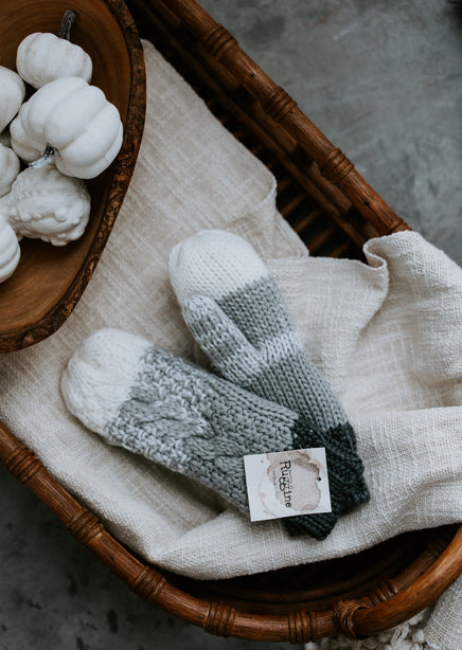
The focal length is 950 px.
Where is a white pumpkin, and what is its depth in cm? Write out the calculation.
Pixel: (69, 127)
Endpoints: (18, 114), (121, 141)
Span in the image = √((121 - 18)² + (141 - 114)²) = 106 px
Physical span ≈ 7.8 cm
Distance from the camera = focal length × physical span / span in the image = 950 × 7.8 / 106 = 69.9 cm
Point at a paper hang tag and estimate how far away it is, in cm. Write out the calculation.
Pixel: (287, 484)
Endpoints: (247, 489), (327, 477)
Span in the image = √((327 - 247)² + (489 - 477)²) = 81 px
Physical span ≈ 6.3 cm
Distance from the camera = focal length × physical span / span in the image = 950 × 6.3 / 81 = 73.9 cm
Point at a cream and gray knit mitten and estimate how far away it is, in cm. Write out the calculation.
Pixel: (263, 348)
Endpoints: (189, 238), (360, 503)
Span in the image = √((360 - 189)² + (503 - 238)²) = 315 px
Physical span ≈ 25.5 cm
Distance from the camera = focal length × physical span / span in the image = 950 × 25.5 / 315 = 76.9 cm
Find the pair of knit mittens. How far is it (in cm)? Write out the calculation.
Pixel: (225, 397)
Endpoints: (100, 329), (367, 488)
Span in the image = √((367 - 100)² + (488 - 329)²) = 311 px
Physical span ≈ 25.0 cm
Distance from the camera = focal length × physical span / span in the image = 950 × 25.0 / 311 = 76.4 cm
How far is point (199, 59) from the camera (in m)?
0.86
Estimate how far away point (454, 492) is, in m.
0.73
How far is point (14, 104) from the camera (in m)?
0.73
